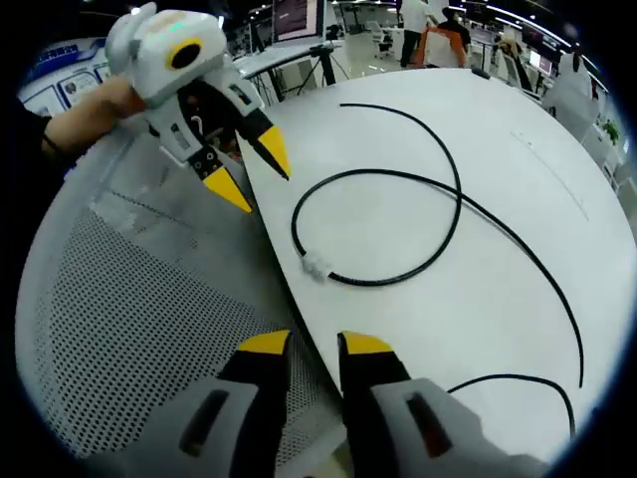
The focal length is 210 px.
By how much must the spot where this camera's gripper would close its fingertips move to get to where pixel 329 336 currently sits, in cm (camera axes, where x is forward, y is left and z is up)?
(6.2, -0.7, -3.0)

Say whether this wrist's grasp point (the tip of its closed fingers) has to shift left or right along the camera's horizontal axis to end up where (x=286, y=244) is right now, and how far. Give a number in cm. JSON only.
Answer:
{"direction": "left", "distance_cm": 4.3}

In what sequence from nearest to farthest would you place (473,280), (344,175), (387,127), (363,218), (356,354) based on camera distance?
(356,354) → (473,280) → (363,218) → (344,175) → (387,127)

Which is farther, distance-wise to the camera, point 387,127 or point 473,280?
point 387,127

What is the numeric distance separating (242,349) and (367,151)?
31.6 centimetres

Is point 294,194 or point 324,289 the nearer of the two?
point 324,289

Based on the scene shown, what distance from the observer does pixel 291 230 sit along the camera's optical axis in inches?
10.17

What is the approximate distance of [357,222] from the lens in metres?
0.24

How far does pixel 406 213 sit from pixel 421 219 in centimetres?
2.0

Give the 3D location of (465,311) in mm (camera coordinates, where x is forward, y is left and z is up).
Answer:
(168, -150, -71)

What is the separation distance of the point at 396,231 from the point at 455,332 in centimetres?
13.0

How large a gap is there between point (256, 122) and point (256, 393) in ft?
0.57

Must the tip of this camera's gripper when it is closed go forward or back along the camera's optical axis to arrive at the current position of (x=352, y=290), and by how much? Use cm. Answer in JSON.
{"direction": "forward", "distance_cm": 8.1}

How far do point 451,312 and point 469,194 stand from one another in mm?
167

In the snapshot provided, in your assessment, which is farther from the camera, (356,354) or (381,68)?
(381,68)

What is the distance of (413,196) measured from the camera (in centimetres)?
24.8

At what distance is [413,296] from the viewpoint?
189mm

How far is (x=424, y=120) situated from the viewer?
1.098ft

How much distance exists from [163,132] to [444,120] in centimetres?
46.9

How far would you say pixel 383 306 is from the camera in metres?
0.19

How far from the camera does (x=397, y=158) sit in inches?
11.35

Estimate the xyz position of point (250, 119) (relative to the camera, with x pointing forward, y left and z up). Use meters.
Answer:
(0.141, 0.054, 0.097)

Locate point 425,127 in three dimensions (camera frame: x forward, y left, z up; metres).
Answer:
(0.322, -0.204, 0.216)

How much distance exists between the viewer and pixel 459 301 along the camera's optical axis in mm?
174

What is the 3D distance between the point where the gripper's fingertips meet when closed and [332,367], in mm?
73

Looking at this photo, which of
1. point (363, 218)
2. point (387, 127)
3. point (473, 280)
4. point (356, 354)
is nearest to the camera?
point (356, 354)

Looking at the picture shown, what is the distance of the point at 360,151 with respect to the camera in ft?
1.02
